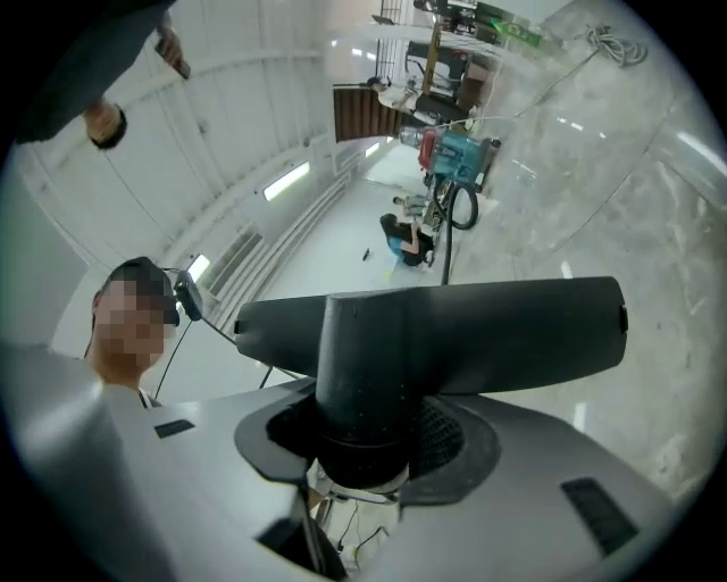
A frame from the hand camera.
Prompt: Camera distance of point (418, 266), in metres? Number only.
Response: 2.499

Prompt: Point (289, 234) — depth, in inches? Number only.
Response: 124.2

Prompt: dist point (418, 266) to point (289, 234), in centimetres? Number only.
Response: 254.0

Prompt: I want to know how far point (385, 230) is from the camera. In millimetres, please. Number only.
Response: 2032

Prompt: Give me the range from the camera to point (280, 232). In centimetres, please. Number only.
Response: 332.2

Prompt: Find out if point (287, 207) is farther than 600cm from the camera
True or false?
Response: False.

